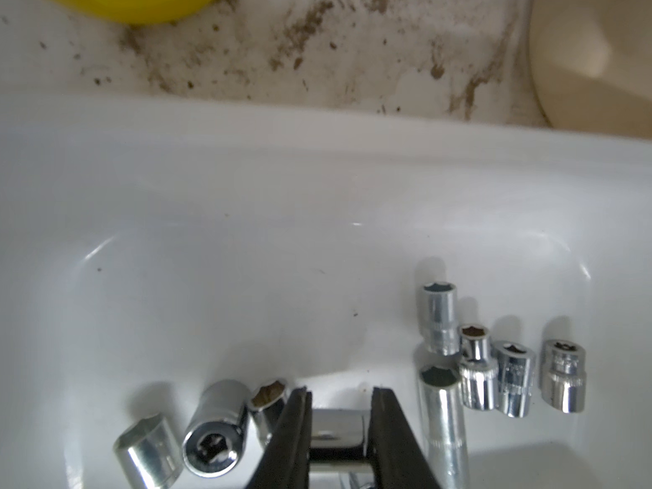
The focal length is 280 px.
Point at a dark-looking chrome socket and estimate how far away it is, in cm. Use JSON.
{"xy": [213, 444], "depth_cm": 9.2}
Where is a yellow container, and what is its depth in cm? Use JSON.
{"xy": [130, 5], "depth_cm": 6.4}
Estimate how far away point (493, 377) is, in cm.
11.5
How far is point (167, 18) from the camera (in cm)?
7.4
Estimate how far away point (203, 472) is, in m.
0.091
